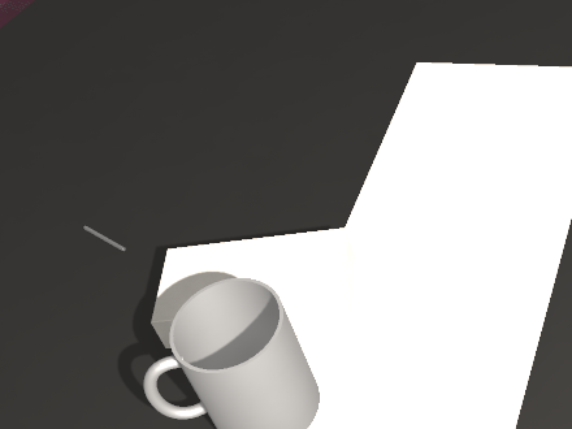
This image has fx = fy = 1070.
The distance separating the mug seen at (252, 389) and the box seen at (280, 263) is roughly 0.17 m.
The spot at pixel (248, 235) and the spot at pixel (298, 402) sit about 0.24 m from each other.
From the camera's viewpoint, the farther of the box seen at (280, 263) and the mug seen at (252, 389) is the box.
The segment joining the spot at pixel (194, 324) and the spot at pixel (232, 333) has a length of 0.04 m.
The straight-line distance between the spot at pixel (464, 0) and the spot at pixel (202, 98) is 0.31 m.
